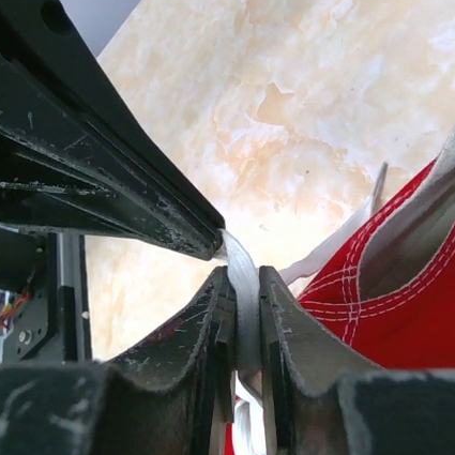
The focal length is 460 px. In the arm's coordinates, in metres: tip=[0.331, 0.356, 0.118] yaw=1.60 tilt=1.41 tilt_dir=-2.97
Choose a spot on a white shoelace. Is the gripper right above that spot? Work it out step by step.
White shoelace: pixel (240, 278)
Going straight down, the gripper lands at: (388, 333)
Error right in the picture ≈ 0.012 m, ignoring height (the point only appears left of the landing spot because of the viewpoint)
Error up in the picture ≈ -0.008 m, ignoring height (the point only appears above the landing spot because of the viewpoint)
Picture right, in the arm's axes = (cos(yaw), sin(yaw)) = (cos(1.60), sin(1.60)) = (-0.029, 1.000)
Picture up, in the arm's axes = (-sin(yaw), cos(yaw)) = (-1.000, -0.029)
Move = error right × picture right + error up × picture up = 0.012 × (-0.029, 1.000) + (-0.008) × (-1.000, -0.029) = (0.008, 0.012) m
Target = tip + move = (0.331, 0.356) + (0.008, 0.012) = (0.339, 0.368) m
Distance to move = √(0.008² + 0.012²) = 0.014 m
Lined up (within 0.02 m)? 0.014 < 0.02, so yes
